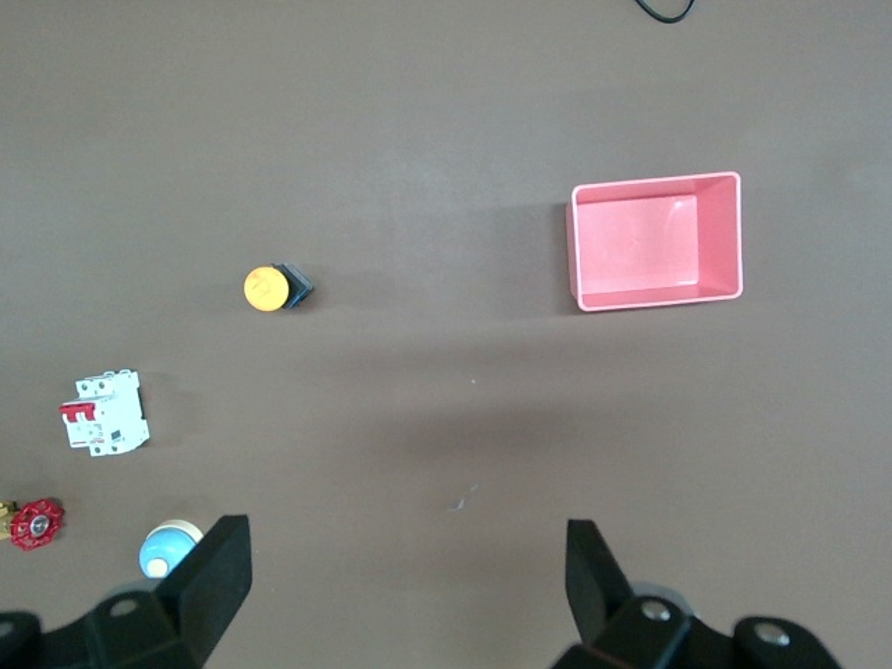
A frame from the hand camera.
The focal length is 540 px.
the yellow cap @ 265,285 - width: 38 millimetres
